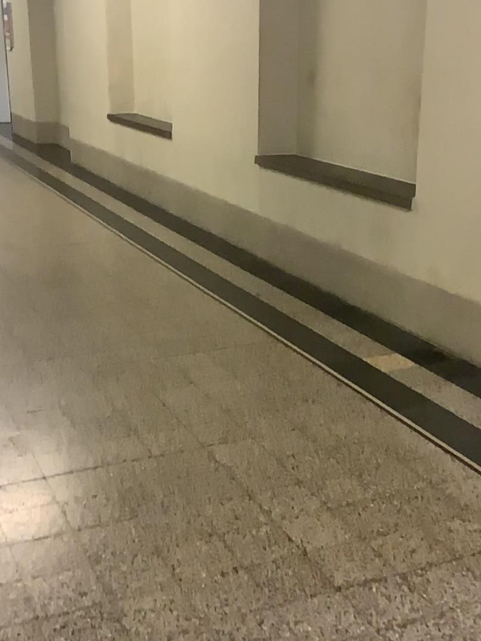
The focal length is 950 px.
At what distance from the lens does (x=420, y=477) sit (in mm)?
3304

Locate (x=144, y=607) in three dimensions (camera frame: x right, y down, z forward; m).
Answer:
(-0.26, 0.77, 2.57)

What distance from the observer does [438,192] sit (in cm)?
456

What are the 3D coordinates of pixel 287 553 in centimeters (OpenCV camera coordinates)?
(14, 69, 283)

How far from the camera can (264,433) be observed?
3647 millimetres

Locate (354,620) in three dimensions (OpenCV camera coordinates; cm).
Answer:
(30, 79, 252)

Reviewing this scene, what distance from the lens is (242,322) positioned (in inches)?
197

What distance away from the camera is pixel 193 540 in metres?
2.89

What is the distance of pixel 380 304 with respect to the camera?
501 centimetres

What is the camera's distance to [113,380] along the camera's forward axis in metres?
4.15

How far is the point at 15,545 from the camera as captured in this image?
112 inches

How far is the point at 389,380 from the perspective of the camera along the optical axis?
13.9 ft
